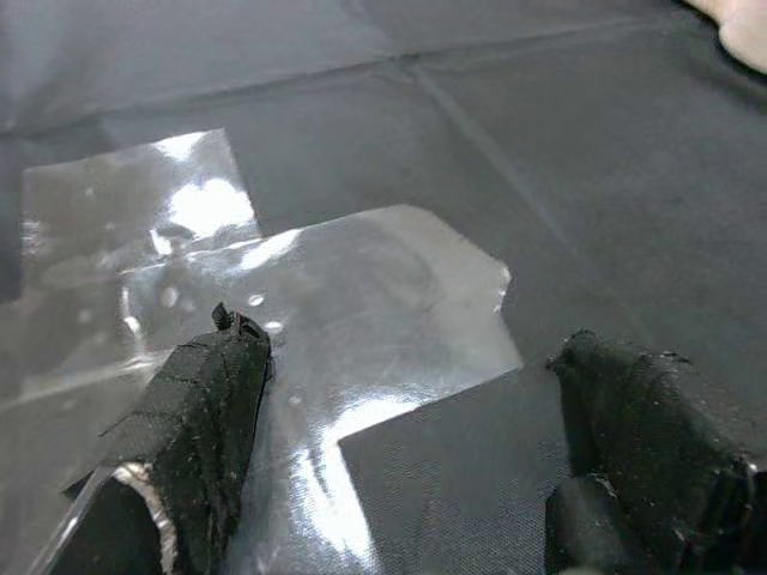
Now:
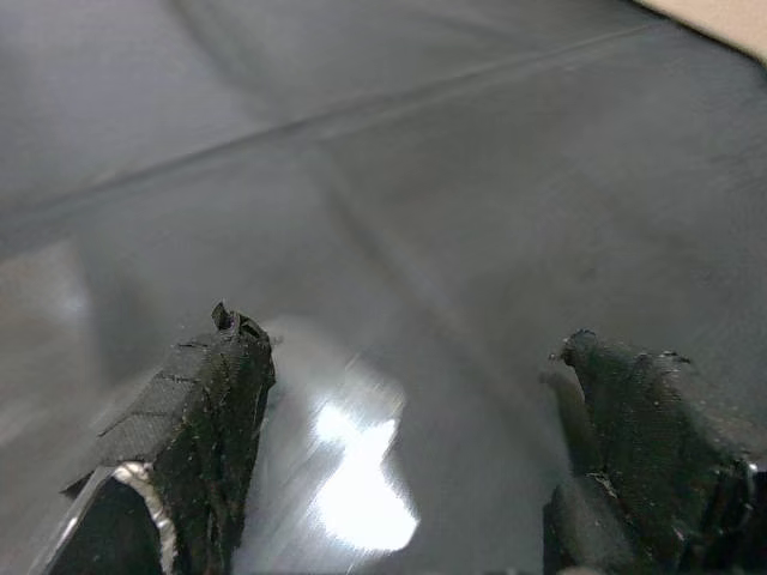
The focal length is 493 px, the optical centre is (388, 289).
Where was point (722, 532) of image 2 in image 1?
on the gripper
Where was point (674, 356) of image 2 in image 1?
on the gripper
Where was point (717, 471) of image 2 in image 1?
on the gripper
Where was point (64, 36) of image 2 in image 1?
out of view
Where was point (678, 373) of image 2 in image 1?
on the gripper
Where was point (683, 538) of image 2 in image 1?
on the gripper
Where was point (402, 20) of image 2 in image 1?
out of view
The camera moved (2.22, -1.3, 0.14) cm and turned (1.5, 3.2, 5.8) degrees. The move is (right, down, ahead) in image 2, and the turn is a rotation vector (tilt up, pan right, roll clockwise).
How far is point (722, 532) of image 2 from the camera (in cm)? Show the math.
Same point in image 1: it moves with the camera, so can't triangulate
Estimated depth ~ 6.2 cm
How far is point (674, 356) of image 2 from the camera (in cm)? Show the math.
Same point in image 1: it moves with the camera, so can't triangulate
Estimated depth ~ 7.9 cm
